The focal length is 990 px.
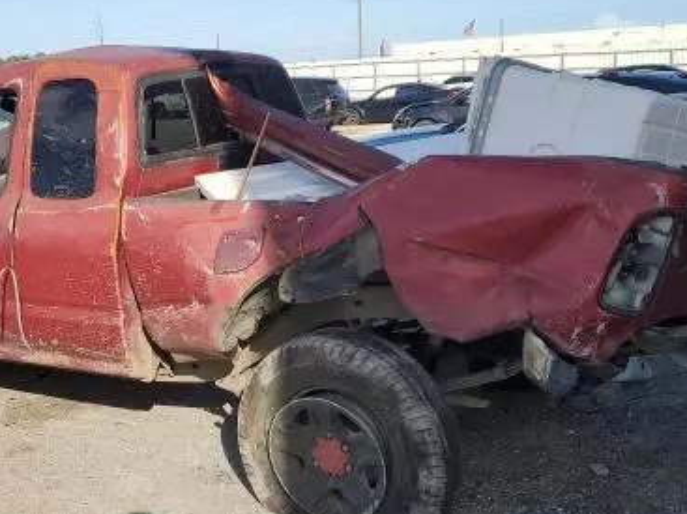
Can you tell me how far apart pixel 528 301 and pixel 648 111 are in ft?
3.62

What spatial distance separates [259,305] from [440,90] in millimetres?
23783

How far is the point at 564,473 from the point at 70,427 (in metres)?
2.65

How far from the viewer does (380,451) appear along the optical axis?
377 cm

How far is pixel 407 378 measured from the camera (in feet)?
12.3

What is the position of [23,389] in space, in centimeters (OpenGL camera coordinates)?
(-201, -83, -607)

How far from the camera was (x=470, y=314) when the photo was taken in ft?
11.7

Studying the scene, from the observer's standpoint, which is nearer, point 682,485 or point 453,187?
point 453,187

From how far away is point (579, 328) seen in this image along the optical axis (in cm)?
340

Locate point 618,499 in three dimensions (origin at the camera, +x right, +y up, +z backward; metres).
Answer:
(1.18, -1.05, -4.31)

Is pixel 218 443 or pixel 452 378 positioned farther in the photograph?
pixel 218 443

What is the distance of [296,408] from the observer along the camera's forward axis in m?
3.98

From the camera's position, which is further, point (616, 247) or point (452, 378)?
point (452, 378)

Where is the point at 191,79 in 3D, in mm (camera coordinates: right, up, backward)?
(-753, 879, -4919)

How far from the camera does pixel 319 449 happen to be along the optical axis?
3939 mm

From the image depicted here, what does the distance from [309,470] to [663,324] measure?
1.48 m

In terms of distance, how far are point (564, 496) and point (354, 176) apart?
1748 millimetres

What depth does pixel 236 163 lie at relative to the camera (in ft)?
16.7

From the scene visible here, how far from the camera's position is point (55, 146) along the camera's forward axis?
4.62m

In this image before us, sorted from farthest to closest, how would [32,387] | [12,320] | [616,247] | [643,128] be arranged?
[32,387] → [12,320] → [643,128] → [616,247]

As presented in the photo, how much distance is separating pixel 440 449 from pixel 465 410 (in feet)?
5.61

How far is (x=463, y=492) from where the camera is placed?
4.42 metres

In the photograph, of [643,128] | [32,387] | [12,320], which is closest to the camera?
[643,128]
